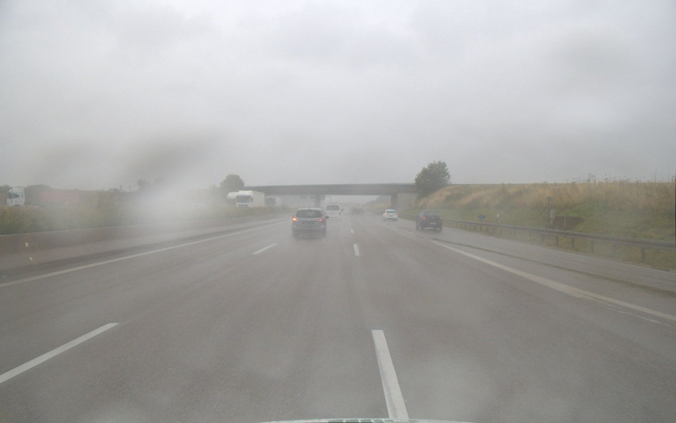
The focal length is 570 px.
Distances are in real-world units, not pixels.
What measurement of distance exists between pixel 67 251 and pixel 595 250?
2121 cm

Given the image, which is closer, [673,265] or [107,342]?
[107,342]

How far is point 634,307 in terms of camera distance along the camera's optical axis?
899 centimetres

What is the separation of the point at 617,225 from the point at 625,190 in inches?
233

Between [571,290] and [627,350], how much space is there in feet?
16.0

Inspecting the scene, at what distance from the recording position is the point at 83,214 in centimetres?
1888

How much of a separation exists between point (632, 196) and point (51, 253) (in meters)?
29.2

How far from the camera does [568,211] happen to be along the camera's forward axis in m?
38.0

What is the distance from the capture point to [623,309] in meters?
8.71

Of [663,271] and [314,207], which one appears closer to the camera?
[663,271]

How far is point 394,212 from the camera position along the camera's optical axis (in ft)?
241

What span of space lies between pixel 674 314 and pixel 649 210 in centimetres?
2293

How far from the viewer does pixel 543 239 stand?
3172cm

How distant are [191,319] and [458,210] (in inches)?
2631

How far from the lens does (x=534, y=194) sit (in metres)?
49.3

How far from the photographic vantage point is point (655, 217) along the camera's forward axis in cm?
2761

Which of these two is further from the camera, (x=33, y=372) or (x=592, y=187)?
(x=592, y=187)

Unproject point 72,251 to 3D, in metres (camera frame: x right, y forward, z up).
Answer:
(-7.77, 16.31, -1.18)

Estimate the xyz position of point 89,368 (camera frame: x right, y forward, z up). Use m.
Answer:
(-2.43, 5.44, -1.46)

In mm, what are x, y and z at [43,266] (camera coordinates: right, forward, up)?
(-7704, 14594, -1431)

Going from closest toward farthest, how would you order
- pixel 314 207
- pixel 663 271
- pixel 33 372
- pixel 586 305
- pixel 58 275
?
pixel 33 372 → pixel 586 305 → pixel 58 275 → pixel 663 271 → pixel 314 207

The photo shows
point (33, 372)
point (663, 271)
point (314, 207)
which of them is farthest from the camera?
point (314, 207)

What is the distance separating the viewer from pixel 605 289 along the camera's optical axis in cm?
1139
